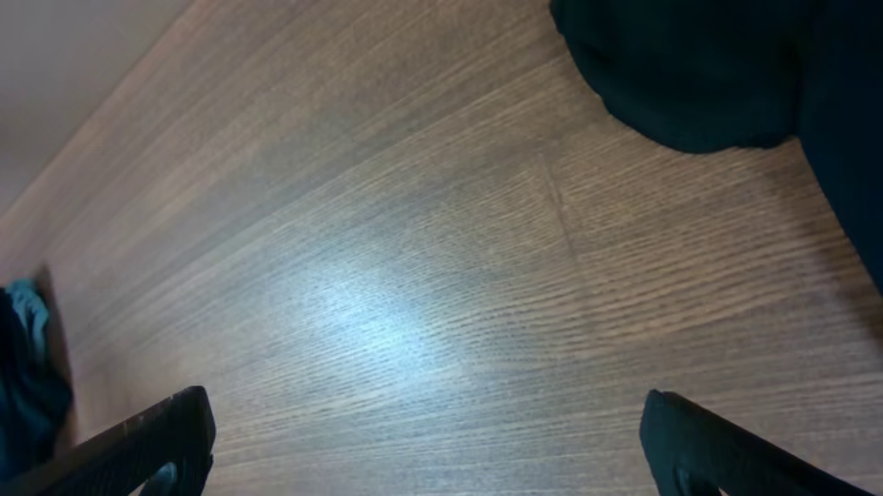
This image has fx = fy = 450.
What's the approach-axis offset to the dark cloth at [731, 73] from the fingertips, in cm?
10.8 centimeters.
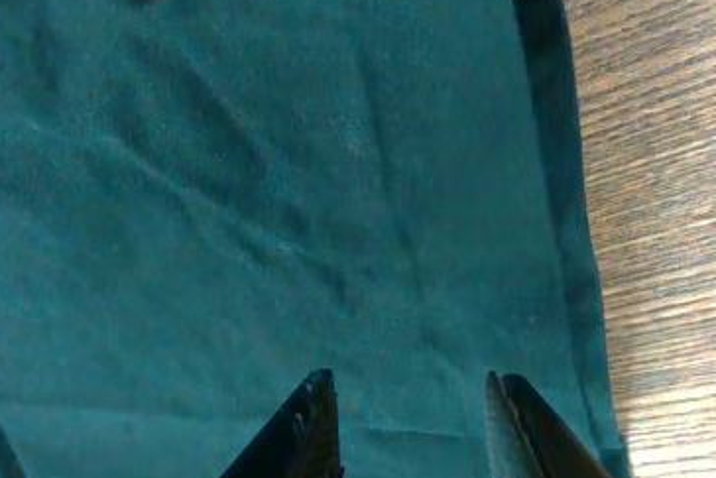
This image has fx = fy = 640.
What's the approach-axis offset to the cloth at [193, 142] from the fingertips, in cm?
7.5 centimeters.
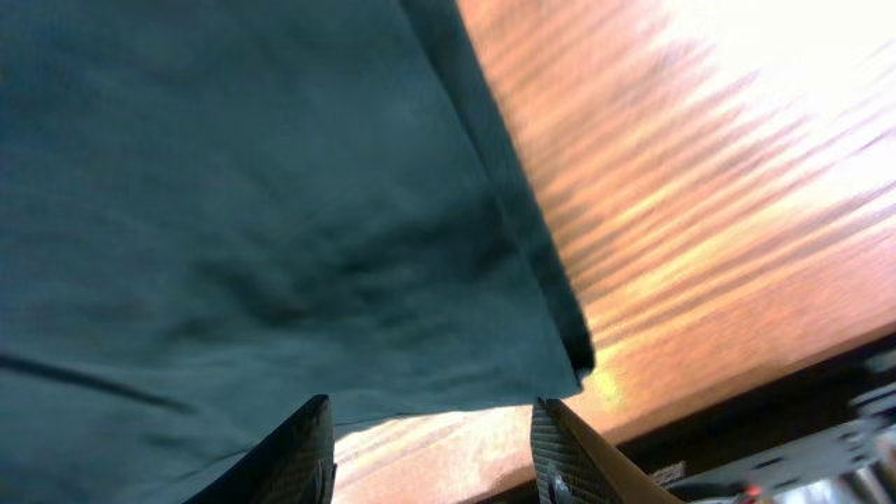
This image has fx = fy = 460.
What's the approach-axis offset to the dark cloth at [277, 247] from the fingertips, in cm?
4.6 centimeters.
